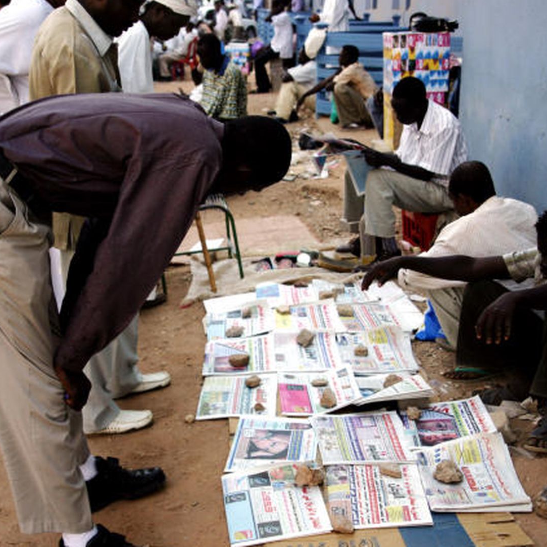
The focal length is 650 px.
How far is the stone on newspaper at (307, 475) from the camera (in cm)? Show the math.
Edges: (294, 475), (325, 475)
Physical size ≈ 10.8 cm
Apparent size = 325 − 294 = 31 px
Depth = focal length × physical size ÷ apparent size = 650 × 10.8 ÷ 31 = 226.5 cm
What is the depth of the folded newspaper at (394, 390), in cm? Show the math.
Edges: (355, 401), (433, 392)
Physical size ≈ 33.0 cm
Apparent size = √((433 − 355)² + (401 − 392)²) = 79 px
Depth = focal length × physical size ÷ apparent size = 650 × 33.0 ÷ 79 = 271.5 cm
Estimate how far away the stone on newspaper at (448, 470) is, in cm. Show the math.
Edges: (433, 473), (462, 474)
Physical size ≈ 10.5 cm
Apparent size = √((462 − 433)² + (474 − 473)²) = 29 px
Depth = focal length × physical size ÷ apparent size = 650 × 10.5 ÷ 29 = 235.3 cm
